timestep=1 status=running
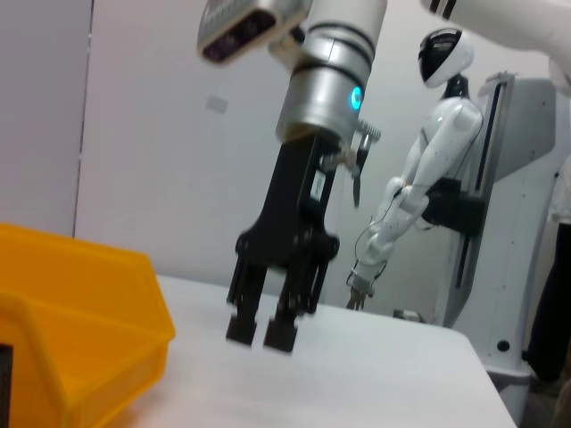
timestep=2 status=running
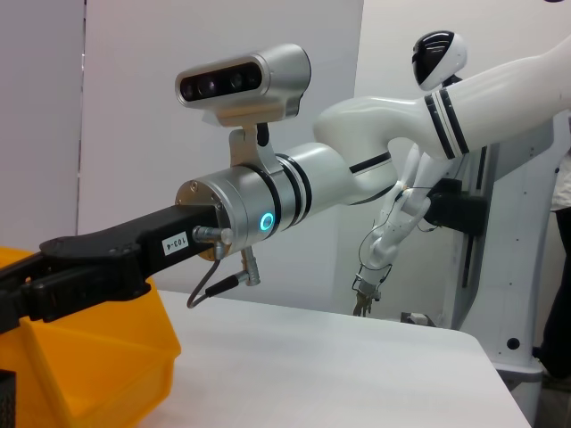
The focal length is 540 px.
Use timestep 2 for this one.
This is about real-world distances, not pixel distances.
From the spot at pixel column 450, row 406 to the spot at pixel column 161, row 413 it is 27cm.
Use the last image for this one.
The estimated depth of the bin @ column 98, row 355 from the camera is 46cm.
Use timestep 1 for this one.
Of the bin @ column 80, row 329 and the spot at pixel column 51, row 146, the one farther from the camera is the spot at pixel column 51, row 146.
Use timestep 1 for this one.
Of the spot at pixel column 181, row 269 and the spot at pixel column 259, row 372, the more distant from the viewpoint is the spot at pixel column 181, row 269.
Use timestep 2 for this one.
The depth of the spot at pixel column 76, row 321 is 46cm.
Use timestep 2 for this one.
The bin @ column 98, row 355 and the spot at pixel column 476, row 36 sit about 240cm from each other.
